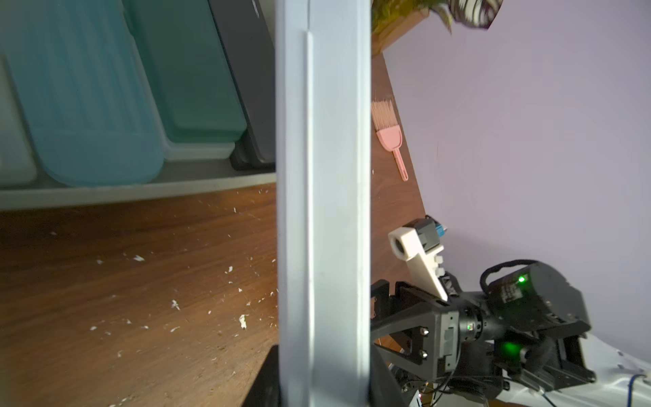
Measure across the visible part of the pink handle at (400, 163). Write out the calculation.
Real size: about 8.5 cm
Edges: (395, 148), (406, 180)
Size in the image = sqrt((406 - 395)^2 + (180 - 148)^2) = 34 px
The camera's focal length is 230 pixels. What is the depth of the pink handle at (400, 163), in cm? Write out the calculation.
Depth = focal length * real size / size in the image = 230 * 8.5 / 34 = 57.5 cm
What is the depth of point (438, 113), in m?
0.646
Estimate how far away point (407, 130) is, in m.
0.704
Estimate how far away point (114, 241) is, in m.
0.191
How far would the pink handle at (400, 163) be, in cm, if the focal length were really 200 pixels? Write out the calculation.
Depth = focal length * real size / size in the image = 200 * 8.5 / 34 = 50.0 cm
